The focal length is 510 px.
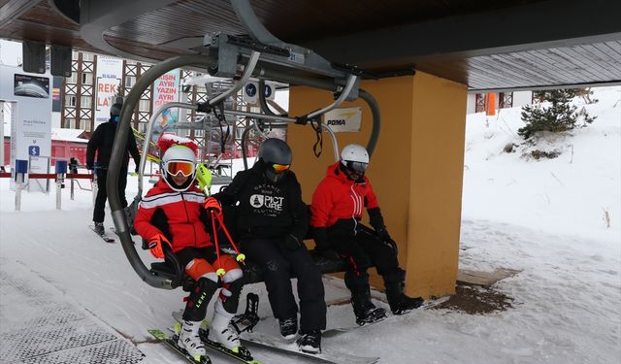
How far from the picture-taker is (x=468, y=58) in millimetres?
4094

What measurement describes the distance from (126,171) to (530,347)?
4960 millimetres

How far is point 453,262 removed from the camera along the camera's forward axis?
208 inches

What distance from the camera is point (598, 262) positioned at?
725cm

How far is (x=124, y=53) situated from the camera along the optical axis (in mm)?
6004

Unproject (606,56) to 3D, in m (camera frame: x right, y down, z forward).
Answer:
(2.38, -1.01, 4.09)

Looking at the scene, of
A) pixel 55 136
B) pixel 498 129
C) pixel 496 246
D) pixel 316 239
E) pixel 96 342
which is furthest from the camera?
pixel 55 136

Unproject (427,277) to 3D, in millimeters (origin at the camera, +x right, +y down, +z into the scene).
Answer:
(1140, 927, 4973)

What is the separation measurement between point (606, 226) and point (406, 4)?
360 inches

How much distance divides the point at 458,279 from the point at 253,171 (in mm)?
3229

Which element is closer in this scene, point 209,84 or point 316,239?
point 316,239

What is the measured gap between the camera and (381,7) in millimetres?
3789

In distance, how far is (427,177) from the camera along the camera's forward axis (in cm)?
482

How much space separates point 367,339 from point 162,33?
3.31m

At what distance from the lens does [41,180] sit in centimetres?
1191

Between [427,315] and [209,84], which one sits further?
[209,84]

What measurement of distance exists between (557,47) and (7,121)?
118 ft

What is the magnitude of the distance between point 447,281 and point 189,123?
8788mm

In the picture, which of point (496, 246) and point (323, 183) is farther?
point (496, 246)

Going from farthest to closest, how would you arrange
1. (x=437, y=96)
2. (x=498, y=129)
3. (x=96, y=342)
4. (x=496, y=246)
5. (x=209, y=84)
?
(x=498, y=129) > (x=209, y=84) > (x=496, y=246) > (x=437, y=96) > (x=96, y=342)

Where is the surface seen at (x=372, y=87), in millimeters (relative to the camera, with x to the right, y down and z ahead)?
(600, -917, 4965)

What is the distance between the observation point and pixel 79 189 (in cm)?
1257

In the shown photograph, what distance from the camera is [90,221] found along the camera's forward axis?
7906mm
